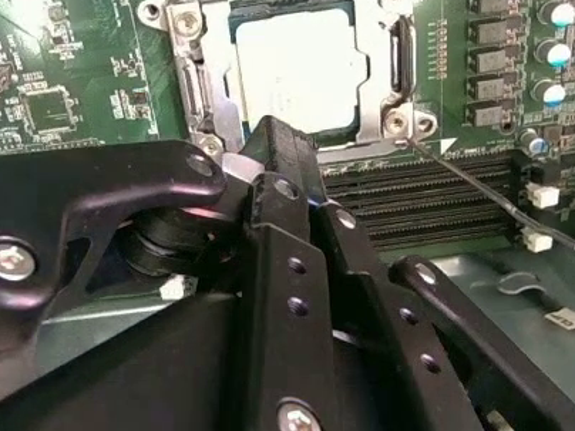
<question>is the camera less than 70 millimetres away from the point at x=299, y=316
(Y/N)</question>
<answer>N</answer>
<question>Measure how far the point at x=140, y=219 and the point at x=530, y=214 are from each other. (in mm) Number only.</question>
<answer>176</answer>
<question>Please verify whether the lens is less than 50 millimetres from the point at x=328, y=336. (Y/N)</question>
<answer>N</answer>
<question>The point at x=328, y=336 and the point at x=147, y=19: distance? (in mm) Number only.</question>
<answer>147</answer>
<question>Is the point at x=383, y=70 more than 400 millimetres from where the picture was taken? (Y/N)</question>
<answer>N</answer>
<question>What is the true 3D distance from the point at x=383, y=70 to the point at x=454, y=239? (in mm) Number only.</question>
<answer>87</answer>
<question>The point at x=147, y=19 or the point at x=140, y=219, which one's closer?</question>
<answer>point at x=140, y=219</answer>
